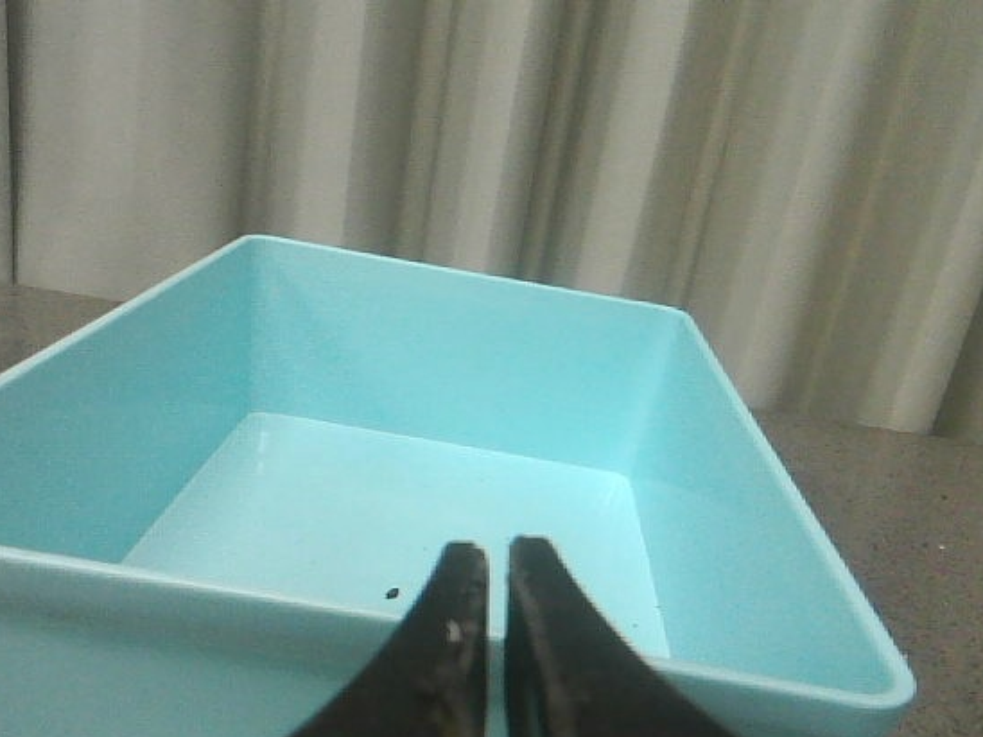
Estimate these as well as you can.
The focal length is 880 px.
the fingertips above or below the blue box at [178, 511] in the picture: below
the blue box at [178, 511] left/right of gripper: left
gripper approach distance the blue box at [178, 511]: 24.9cm
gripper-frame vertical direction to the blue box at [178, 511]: down
